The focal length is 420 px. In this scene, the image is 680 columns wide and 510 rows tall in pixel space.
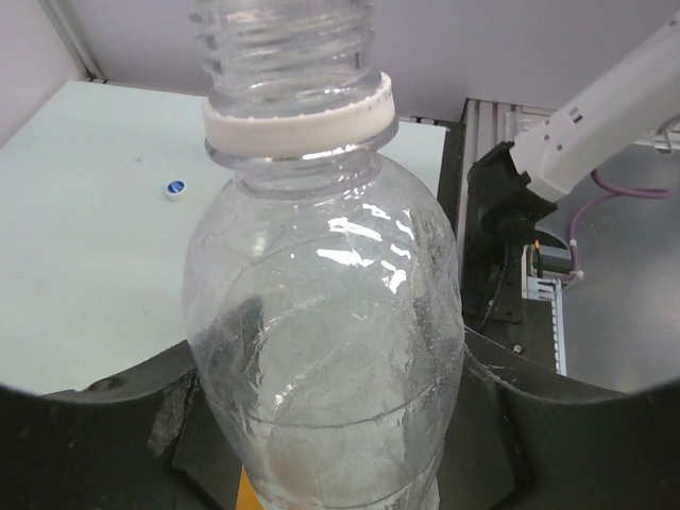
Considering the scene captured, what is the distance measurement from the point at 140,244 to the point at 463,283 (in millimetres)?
421

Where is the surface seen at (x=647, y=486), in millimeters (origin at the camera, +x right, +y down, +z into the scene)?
(30, 23, 41)

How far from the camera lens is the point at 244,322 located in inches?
2.79

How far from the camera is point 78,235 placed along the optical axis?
56.4cm

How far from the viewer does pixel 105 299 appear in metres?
0.508

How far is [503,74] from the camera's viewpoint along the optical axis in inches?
25.90

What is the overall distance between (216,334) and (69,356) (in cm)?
49.9

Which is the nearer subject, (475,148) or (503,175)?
(503,175)

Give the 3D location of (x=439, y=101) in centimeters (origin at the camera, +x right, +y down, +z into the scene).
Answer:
(16.7, -27.3, 72.2)

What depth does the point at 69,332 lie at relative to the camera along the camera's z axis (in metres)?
0.484

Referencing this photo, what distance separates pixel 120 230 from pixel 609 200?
0.683 m

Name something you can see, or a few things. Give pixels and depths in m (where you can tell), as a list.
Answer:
- white ring (299,121)
- pale table (84,277): 0.525 m
- little blue cap (173,190): 0.592 m
- clear bottle (324,319)

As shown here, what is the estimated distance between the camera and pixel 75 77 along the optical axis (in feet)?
2.598

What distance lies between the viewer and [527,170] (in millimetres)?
385

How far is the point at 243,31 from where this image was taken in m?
0.058

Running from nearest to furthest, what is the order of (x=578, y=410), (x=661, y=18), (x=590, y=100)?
(x=578, y=410) → (x=590, y=100) → (x=661, y=18)

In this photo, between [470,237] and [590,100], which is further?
[470,237]

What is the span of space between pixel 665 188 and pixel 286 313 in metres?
0.712
